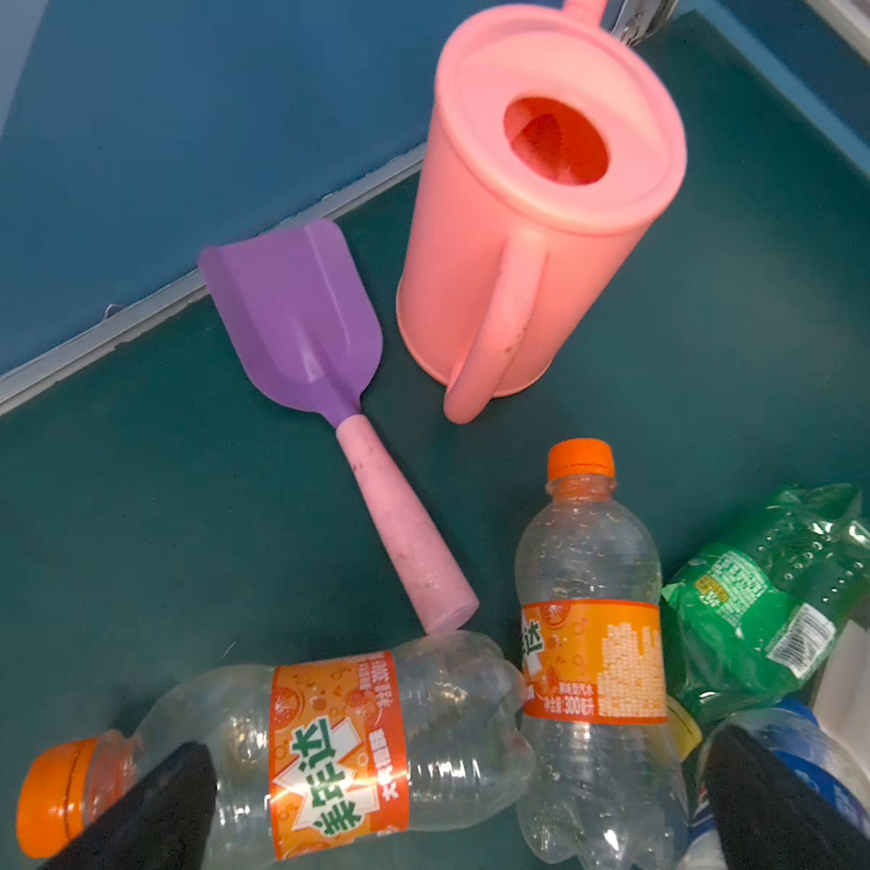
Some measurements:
Should the TCP slide left or right to align with the orange-labelled bottle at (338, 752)?
[1] right
[2] left
Answer:
[2] left
find the forward offset of the orange-labelled bottle from the fingertips along the gripper's pointing direction
[1] 9.7 centimeters
[2] 2.5 centimeters
[3] 4.0 centimeters
[4] 6.2 centimeters
Answer:
[3] 4.0 centimeters
